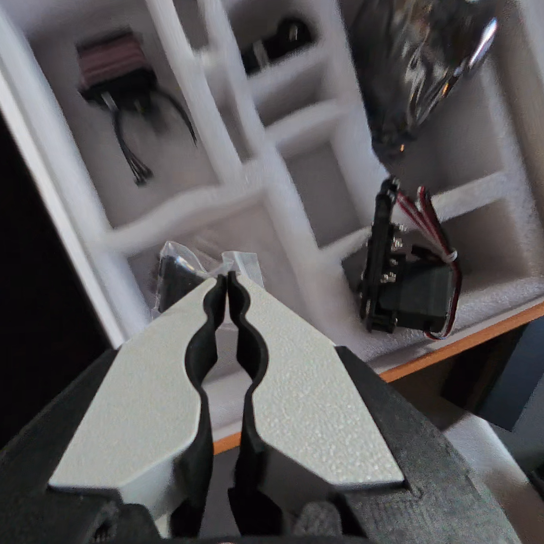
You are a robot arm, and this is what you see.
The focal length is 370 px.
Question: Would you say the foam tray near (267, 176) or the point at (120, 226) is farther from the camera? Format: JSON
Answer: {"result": "point at (120, 226)"}

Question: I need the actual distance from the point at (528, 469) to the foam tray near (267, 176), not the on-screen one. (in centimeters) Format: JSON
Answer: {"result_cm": 34.5}

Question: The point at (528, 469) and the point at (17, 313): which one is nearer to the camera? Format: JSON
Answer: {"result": "point at (17, 313)"}

